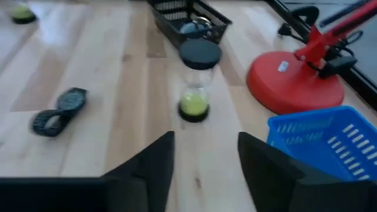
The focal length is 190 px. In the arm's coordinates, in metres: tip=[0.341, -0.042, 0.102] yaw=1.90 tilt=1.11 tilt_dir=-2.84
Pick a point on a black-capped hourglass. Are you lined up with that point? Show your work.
Black-capped hourglass: pixel (197, 83)
Going straight down, the gripper lands at: (190, 204)
Gap right in the image ~ 0.003 m
Gap up in the image ~ 0.111 m
Image right, in the arm's axes = (cos(yaw), sin(yaw)) = (cos(1.90), sin(1.90)) = (-0.323, 0.946)
Image up, in the arm's axes = (-sin(yaw), cos(yaw)) = (-0.946, -0.323)
Move = gap right * image right + gap up * image up = 0.003 * (-0.323, 0.946) + 0.111 * (-0.946, -0.323) = (-0.106, -0.033) m
New position = tip + move = (0.341, -0.042) + (-0.106, -0.033) = (0.235, -0.075) m
Distance to move = sqrt((-0.106)**2 + (-0.033)**2) = 0.111 m
Lined up (within 0.02 m)? 0.111 >= 0.02, so no
